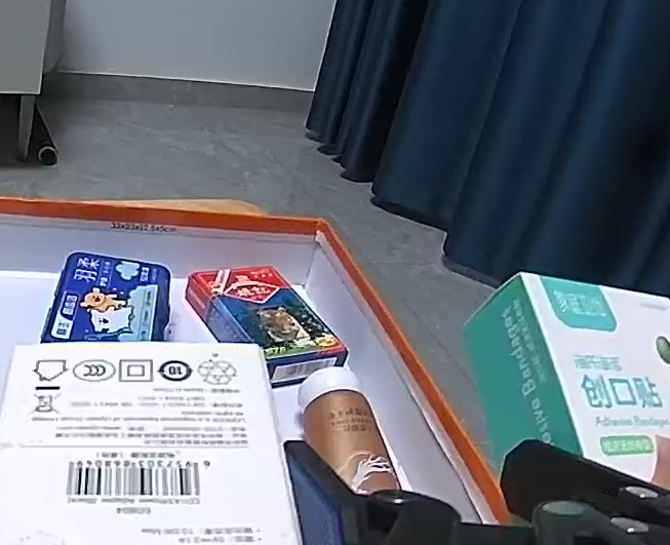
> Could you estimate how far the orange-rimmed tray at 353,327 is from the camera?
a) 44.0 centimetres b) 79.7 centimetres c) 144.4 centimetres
a)
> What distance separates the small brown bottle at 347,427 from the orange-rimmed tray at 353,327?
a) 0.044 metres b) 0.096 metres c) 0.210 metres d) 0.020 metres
b)
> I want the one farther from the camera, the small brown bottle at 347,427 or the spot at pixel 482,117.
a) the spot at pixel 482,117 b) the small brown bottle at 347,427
a)
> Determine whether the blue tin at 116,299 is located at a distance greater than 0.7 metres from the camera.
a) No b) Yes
a)
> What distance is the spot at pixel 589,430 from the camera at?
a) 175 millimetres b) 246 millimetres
a)
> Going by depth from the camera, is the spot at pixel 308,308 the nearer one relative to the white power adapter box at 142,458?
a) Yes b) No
b)
